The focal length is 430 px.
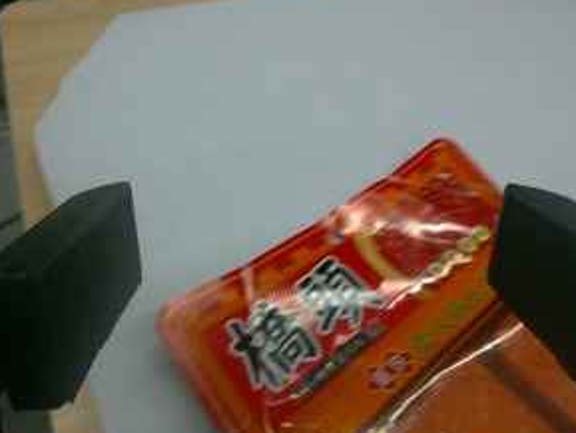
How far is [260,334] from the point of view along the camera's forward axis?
173 millimetres

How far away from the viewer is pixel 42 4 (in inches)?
13.35

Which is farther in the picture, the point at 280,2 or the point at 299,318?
the point at 280,2

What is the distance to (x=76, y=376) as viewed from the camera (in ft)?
0.238

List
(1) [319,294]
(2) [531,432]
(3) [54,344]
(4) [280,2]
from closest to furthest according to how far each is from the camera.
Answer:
(3) [54,344], (2) [531,432], (1) [319,294], (4) [280,2]

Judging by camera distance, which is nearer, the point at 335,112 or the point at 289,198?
the point at 289,198

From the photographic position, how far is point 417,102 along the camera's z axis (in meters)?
0.286

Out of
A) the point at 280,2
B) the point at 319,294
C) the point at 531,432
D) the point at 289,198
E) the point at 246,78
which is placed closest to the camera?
the point at 531,432

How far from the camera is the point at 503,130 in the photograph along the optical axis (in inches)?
10.90

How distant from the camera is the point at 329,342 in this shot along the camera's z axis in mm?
173

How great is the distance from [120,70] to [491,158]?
23.9 centimetres

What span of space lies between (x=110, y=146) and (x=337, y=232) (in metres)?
0.134

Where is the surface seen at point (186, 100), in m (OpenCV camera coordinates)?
(-0.063, -0.071, 0.268)

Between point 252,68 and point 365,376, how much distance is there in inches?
8.40

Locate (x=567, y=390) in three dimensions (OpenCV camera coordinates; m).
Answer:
(0.104, 0.064, 0.158)

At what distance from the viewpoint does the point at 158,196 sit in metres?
0.221

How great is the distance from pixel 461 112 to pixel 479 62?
66mm

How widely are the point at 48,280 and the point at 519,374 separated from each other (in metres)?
0.165

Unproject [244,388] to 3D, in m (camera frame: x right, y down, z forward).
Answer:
(-0.016, 0.063, 0.159)

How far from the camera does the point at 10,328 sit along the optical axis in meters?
0.064

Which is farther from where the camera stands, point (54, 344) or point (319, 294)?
point (319, 294)

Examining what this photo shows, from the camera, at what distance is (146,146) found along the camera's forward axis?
241 millimetres

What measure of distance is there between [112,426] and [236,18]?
28.6cm
